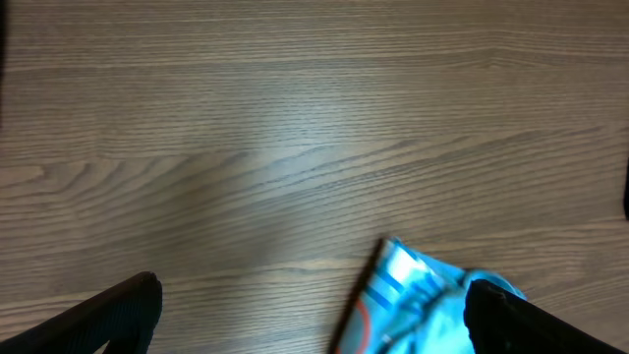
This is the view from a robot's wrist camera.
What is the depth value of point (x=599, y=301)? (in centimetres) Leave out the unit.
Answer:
41.2
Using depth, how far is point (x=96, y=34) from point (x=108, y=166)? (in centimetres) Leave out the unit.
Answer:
12.6
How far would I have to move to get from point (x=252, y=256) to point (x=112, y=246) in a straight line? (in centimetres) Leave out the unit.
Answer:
13.3
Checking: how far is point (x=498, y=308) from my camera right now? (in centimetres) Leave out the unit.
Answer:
7.9
